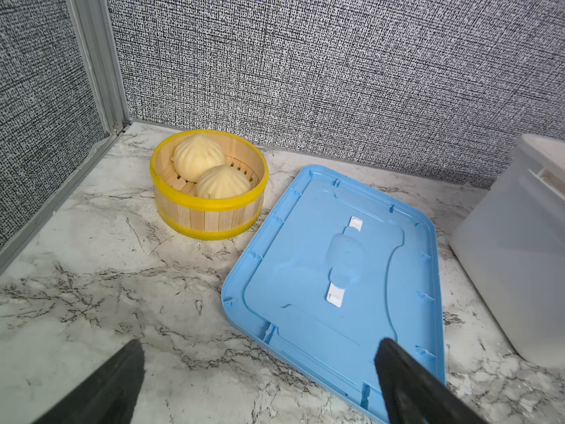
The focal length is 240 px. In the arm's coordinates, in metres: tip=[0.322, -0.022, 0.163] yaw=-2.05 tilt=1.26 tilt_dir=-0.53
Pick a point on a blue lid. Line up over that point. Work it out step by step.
Blue lid: at (332, 283)
Going straight down, the gripper lands at: (226, 417)
Error right in the picture ≈ 0.124 m
Error up in the picture ≈ 0.129 m
Picture right, in the arm's axes = (cos(yaw), sin(yaw)) = (cos(-2.05), sin(-2.05)) = (-0.461, -0.887)
Picture up, in the arm's axes = (-sin(yaw), cos(yaw)) = (0.887, -0.461)
Move = error right · picture right + error up · picture up = 0.124 · (-0.461, -0.887) + 0.129 · (0.887, -0.461) = (0.057, -0.169) m
Target = tip + move = (0.322, -0.022) + (0.057, -0.169) = (0.379, -0.191) m
Distance to move = √(0.057² + (-0.169)²) = 0.178 m
Lined up already (within 0.02 m)? 0.178 ≥ 0.02, so no
